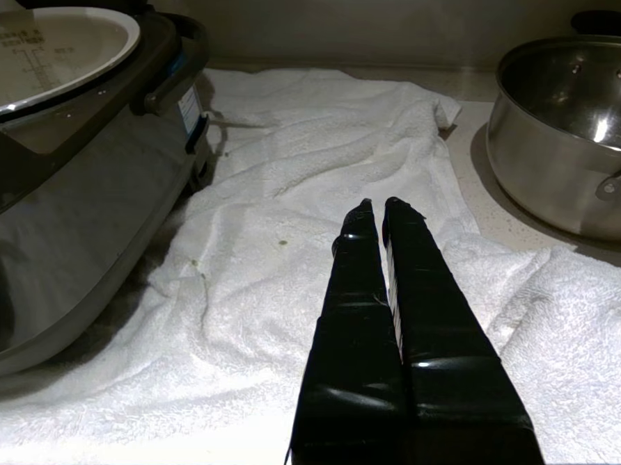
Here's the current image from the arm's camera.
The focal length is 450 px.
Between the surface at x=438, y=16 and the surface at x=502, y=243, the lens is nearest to the surface at x=502, y=243.
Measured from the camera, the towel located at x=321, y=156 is 47 centimetres away.
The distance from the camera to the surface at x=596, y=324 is 28 centimetres.
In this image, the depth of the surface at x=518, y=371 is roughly 28 centimetres.
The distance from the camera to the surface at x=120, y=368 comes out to 33 centimetres.
